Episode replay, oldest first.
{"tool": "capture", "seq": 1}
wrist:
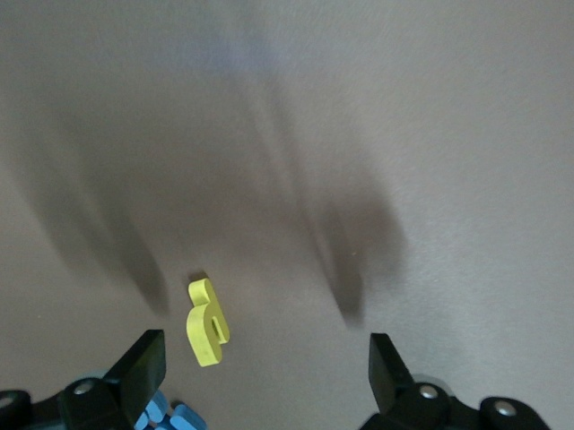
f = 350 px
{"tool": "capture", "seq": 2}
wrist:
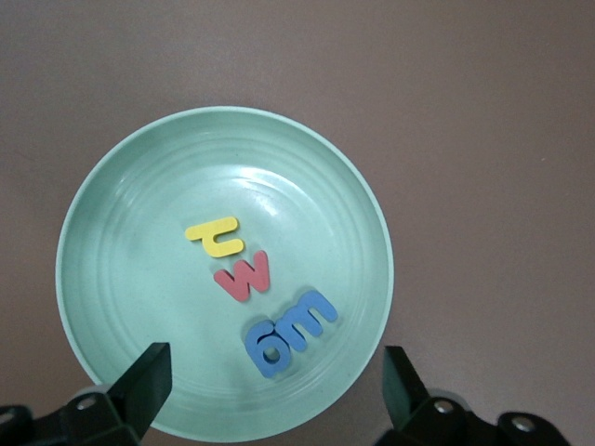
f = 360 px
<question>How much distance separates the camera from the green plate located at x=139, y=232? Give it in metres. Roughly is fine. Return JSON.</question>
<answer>{"answer_m": 0.23}</answer>
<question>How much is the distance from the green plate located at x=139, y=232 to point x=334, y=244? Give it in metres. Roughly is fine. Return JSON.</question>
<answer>{"answer_m": 0.13}</answer>
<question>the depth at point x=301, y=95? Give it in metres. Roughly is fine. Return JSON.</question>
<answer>{"answer_m": 0.24}</answer>
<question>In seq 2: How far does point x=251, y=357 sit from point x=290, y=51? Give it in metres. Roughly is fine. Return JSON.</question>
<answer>{"answer_m": 0.20}</answer>
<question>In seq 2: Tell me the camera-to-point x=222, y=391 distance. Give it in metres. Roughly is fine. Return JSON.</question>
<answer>{"answer_m": 0.23}</answer>
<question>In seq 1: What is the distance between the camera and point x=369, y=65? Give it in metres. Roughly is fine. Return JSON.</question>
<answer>{"answer_m": 0.13}</answer>
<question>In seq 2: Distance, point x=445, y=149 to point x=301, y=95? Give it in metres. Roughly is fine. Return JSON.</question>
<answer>{"answer_m": 0.10}</answer>
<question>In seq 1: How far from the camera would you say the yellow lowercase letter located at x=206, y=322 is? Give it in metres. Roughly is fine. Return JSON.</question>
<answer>{"answer_m": 0.15}</answer>
